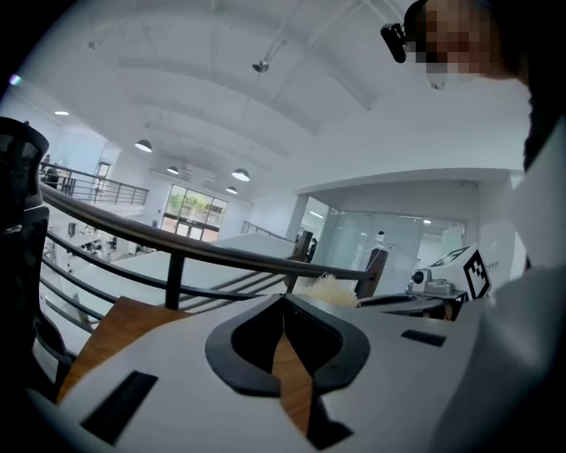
measured depth of the surface at (213, 173) (m)	5.72
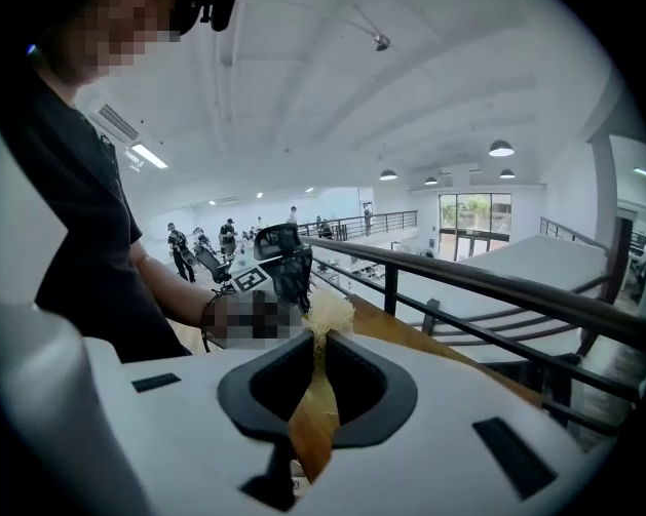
measured depth of the surface at (318, 177) (m)	4.68
